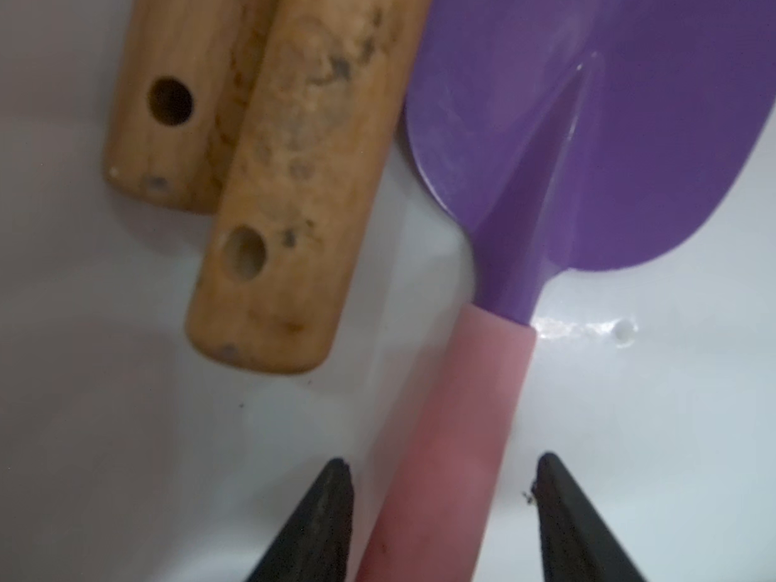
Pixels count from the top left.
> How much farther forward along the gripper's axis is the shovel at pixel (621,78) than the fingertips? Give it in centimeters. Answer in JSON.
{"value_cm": 2.7}
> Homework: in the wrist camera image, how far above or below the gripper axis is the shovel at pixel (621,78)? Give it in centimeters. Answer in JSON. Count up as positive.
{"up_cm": 7.6}
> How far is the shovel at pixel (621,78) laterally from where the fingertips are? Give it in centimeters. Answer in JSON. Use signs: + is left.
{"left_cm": -3.6}
